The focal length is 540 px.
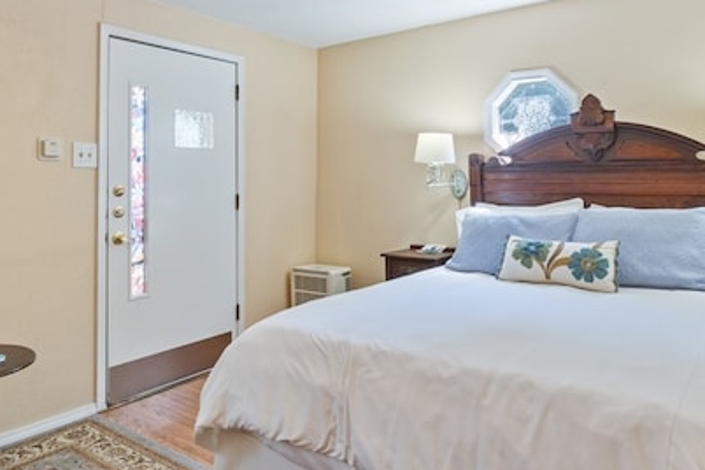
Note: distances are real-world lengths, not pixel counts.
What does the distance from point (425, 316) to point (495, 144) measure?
2013mm

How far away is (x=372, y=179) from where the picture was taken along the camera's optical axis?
4178mm

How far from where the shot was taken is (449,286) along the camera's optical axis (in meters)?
2.46

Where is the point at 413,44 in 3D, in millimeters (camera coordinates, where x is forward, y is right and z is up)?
(3904, 444, 1388)

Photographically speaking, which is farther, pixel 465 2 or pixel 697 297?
pixel 465 2

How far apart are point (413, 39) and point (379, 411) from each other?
307cm

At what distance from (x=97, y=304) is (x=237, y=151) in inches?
53.6

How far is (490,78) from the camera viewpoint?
3.55m

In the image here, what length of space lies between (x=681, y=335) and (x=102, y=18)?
3.17 metres

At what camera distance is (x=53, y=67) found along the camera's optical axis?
2862mm

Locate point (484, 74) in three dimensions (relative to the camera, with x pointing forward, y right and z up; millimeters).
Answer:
(3571, 887, 1074)

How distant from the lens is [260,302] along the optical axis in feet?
13.4

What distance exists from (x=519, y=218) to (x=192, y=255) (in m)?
2.07

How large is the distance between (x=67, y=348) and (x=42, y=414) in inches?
13.6

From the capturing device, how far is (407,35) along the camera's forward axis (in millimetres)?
3926

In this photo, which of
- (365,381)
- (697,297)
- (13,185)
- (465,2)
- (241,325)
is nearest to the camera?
(365,381)

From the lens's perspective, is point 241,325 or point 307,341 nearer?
point 307,341

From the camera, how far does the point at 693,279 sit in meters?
2.36

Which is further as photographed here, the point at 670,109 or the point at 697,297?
the point at 670,109

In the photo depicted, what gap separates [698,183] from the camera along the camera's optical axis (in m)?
2.81

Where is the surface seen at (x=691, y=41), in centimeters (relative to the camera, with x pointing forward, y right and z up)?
(285, 183, 105)

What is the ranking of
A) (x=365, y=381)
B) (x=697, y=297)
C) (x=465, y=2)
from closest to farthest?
(x=365, y=381), (x=697, y=297), (x=465, y=2)

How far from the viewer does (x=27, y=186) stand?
2.79m
